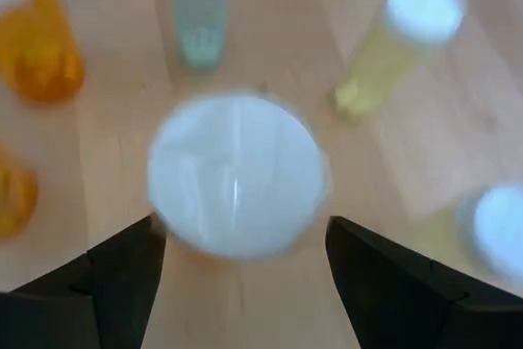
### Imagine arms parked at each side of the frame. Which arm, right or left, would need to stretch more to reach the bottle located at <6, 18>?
right

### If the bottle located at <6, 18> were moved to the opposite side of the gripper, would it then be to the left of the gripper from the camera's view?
no

